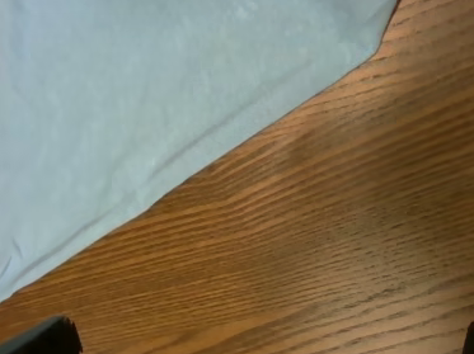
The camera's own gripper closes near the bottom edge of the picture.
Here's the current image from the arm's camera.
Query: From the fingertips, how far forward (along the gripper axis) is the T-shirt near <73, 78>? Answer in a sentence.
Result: In the gripper's forward direction, the gap from the tips to the T-shirt near <73, 78> measures 15.9 centimeters.
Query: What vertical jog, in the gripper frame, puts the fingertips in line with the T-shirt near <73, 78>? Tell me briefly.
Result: It's 3.3 centimeters up in the gripper's frame.
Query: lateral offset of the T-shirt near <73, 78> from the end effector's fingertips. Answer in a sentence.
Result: The TCP must translate sideways to align with the T-shirt near <73, 78>, by 11.0 centimeters left.
